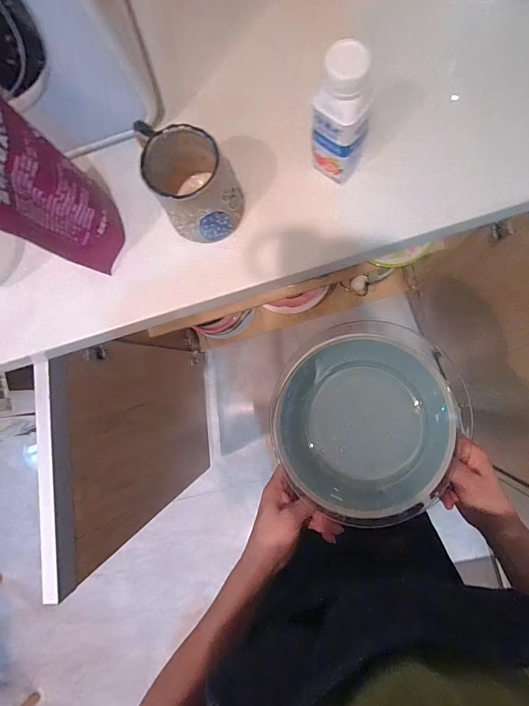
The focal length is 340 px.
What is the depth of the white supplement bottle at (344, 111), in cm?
34.8
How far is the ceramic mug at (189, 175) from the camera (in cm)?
37.9
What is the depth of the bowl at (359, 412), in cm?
38.1
